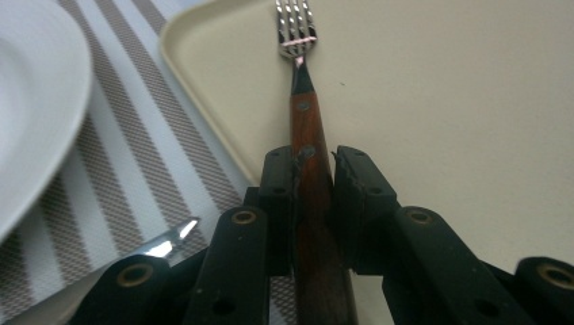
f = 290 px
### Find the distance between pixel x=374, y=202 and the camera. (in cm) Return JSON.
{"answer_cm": 7.5}

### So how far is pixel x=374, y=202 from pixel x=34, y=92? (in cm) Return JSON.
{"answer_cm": 16.2}

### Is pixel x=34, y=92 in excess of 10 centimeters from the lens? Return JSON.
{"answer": true}

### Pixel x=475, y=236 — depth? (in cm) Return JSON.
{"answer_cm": 13.1}

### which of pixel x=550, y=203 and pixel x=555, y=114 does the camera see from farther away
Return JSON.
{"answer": "pixel x=555, y=114"}

